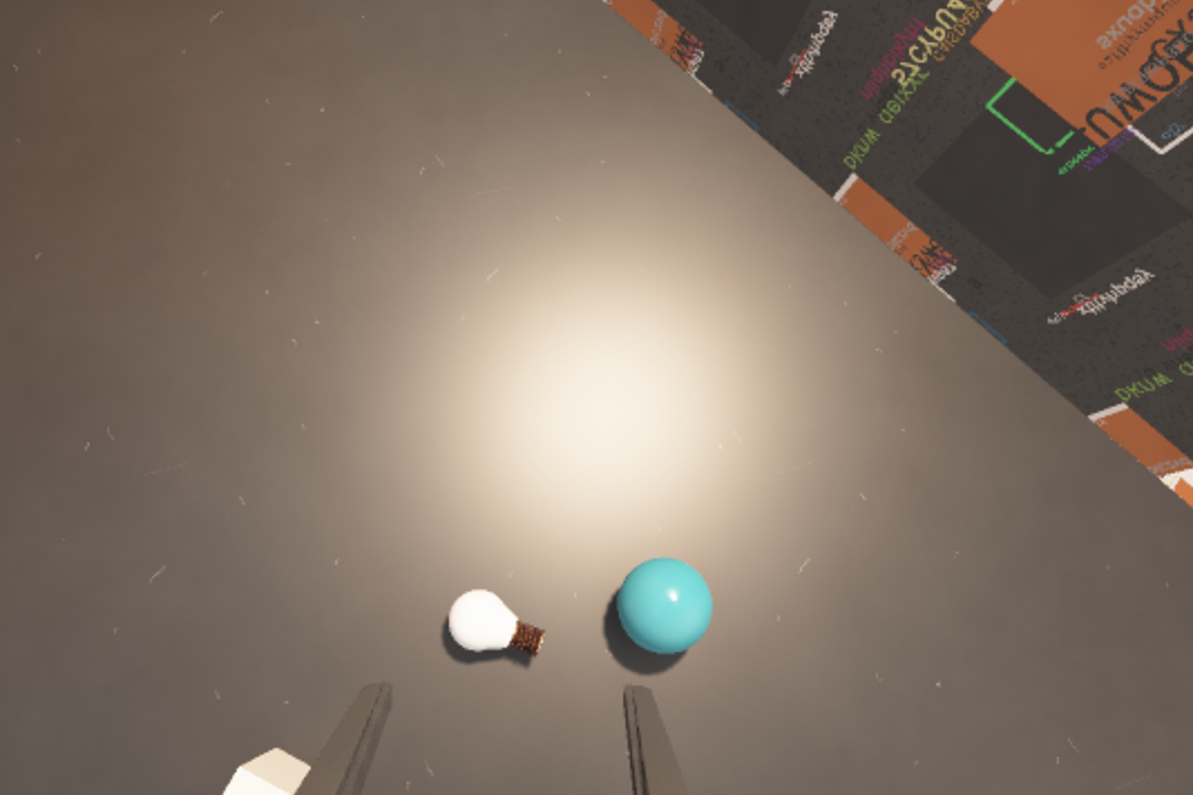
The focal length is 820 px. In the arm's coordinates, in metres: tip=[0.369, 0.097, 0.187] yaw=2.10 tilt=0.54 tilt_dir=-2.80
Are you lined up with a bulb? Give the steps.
Bulb: at (490, 624)
Spot straight below the gripper: (484, 663)
Error right in the image ≈ 0.002 m
Error up in the image ≈ 0.016 m
Image right, in the arm's axes = (cos(yaw), sin(yaw)) = (cos(2.10), sin(2.10)) = (-0.505, 0.863)
Image up, in the arm's axes = (-sin(yaw), cos(yaw)) = (-0.863, -0.505)
Move = error right * image right + error up * image up = 0.002 * (-0.505, 0.863) + 0.016 * (-0.863, -0.505) = (-0.015, -0.006) m
Target = tip + move = (0.369, 0.097) + (-0.015, -0.006) = (0.354, 0.091) m
Length of the move = sqrt((-0.015)^2 + (-0.006)^2) = 0.016 m
Lined up (within 0.02 m)? 0.016 < 0.02, so yes
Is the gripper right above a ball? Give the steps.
Ball: at (664, 606)
Spot straight below the gripper: (484, 663)
Error right in the image ≈ 0.076 m
Error up in the image ≈ 0.024 m
Image right, in the arm's axes = (cos(yaw), sin(yaw)) = (cos(2.10), sin(2.10)) = (-0.505, 0.863)
Image up, in the arm's axes = (-sin(yaw), cos(yaw)) = (-0.863, -0.505)
Move = error right * image right + error up * image up = 0.076 * (-0.505, 0.863) + 0.024 * (-0.863, -0.505) = (-0.059, 0.053) m
Target = tip + move = (0.369, 0.097) + (-0.059, 0.053) = (0.310, 0.150) m
Length of the move = sqrt((-0.059)^2 + 0.053^2) = 0.079 m
Lined up (within 0.02 m)? 0.079 >= 0.02, so no
